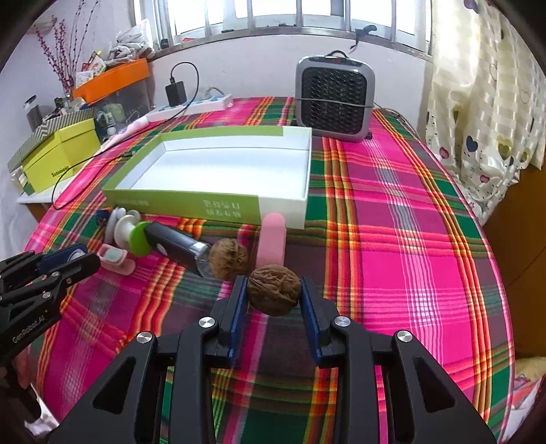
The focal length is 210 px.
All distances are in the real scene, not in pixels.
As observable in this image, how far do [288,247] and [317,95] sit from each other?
22.5 centimetres

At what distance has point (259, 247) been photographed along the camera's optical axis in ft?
0.490

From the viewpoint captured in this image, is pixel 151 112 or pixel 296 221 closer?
pixel 296 221

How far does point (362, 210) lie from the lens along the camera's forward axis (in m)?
0.195

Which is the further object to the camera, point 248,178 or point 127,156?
point 127,156

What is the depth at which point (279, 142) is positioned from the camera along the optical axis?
0.273m

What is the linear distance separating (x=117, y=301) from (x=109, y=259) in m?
0.038

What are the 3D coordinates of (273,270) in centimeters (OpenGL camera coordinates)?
(0.1, -2.3, -11.2)

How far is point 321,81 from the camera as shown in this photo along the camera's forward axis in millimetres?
235

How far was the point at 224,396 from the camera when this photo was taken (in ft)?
0.322

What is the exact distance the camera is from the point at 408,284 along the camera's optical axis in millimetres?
140

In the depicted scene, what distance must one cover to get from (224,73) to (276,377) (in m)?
0.718

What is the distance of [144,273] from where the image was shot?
0.161m

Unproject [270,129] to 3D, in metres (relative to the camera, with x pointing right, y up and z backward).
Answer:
(-0.001, 0.133, -0.262)

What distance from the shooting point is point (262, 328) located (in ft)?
0.425

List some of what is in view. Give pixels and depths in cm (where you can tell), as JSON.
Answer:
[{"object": "brown walnut", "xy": [274, 295], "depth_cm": 10.4}, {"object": "pink roll", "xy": [271, 239], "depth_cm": 15.2}, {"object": "grey heater", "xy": [332, 99], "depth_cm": 24.7}, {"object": "curtain", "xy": [478, 85]}]

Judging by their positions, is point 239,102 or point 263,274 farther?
point 239,102

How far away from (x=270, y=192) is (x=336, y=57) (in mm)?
223
